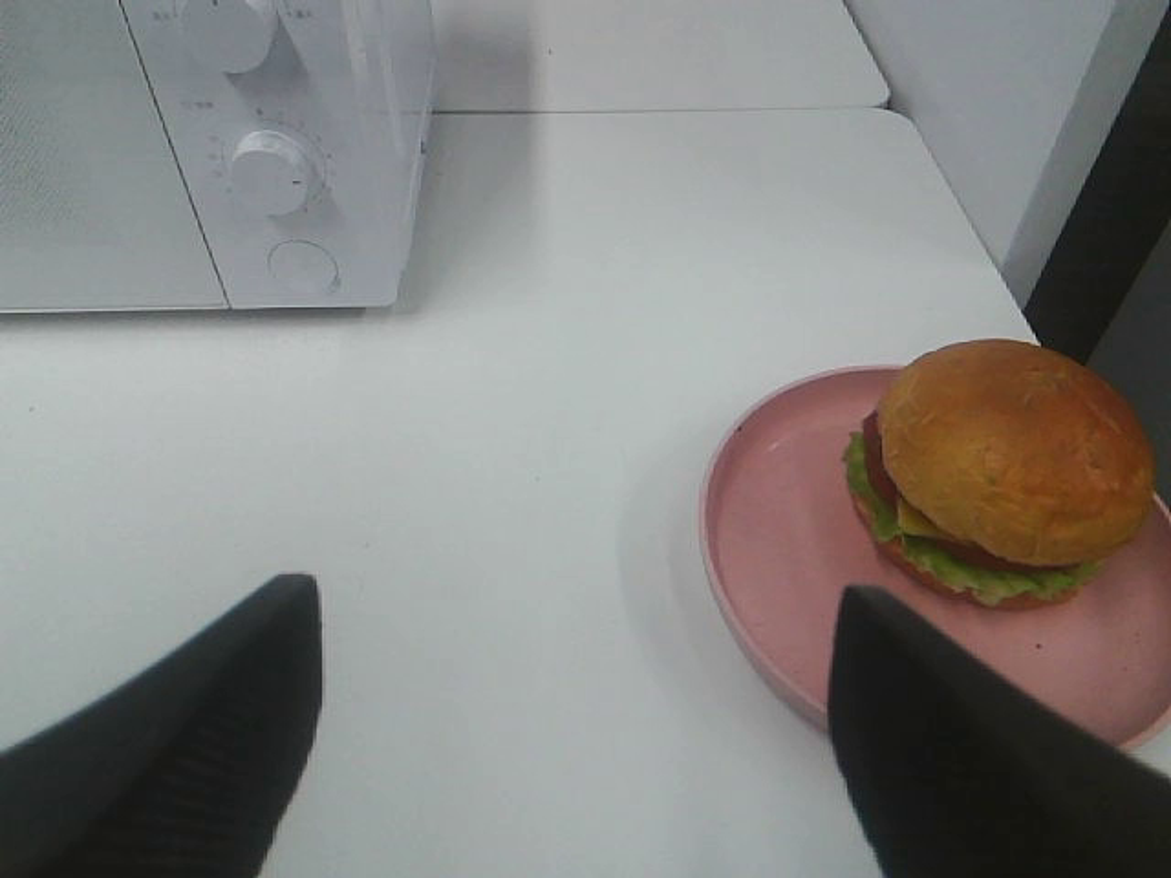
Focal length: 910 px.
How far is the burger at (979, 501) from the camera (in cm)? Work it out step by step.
Actual size ≈ 10.5 cm
Edge pixels: (920, 580), (1082, 367)
Size in pixels = √((1082 - 920)² + (580 - 367)²) = 268 px
Distance from the camera = focal length · actual size / size in pixels = 910 · 10.5 / 268 = 35.7 cm
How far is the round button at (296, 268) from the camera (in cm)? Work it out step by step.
Actual size ≈ 3.5 cm
Edge pixels: (269, 268), (337, 268)
Size in pixels = 337 - 269 = 68 px
Distance from the camera = focal length · actual size / size in pixels = 910 · 3.5 / 68 = 46.8 cm
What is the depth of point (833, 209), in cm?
58.0
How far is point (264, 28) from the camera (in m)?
0.384
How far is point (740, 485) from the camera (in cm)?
42.5
